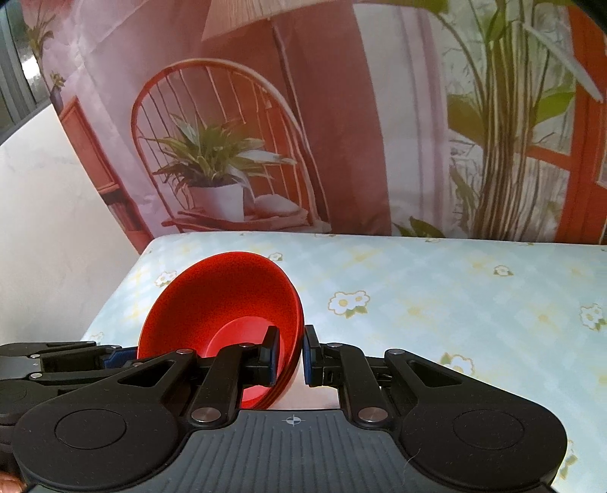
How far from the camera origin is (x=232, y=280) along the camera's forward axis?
0.645ft

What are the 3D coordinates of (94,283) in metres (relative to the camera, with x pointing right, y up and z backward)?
(-0.789, -0.076, -0.928)

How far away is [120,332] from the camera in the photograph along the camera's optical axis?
15.58 inches

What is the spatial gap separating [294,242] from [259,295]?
25.4cm

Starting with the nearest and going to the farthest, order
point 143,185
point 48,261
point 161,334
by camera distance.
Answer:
point 161,334
point 143,185
point 48,261

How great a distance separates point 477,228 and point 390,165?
0.577 ft

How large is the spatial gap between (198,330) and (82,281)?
3.343 ft

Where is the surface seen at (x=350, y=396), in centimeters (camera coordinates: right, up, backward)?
(1.4, -3.2, -6.3)

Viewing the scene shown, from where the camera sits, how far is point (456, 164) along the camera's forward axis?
326mm

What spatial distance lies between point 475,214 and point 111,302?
2.154 feet

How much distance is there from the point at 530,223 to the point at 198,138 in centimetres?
57.9

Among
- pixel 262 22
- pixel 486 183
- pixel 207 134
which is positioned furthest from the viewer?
pixel 207 134

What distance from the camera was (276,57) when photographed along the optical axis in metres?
0.31

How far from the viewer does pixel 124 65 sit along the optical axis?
380 mm

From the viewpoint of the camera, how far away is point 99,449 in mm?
37

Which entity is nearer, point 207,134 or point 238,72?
point 238,72

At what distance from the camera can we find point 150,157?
54.8 centimetres

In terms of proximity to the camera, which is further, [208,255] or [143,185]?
[143,185]

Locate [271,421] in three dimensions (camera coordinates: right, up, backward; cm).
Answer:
(-0.5, -3.4, -5.5)

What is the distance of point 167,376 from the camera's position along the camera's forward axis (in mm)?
70

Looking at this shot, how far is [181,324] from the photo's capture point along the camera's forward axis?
194 mm

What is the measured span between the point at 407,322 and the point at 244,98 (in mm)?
385

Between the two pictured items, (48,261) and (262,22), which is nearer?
(262,22)
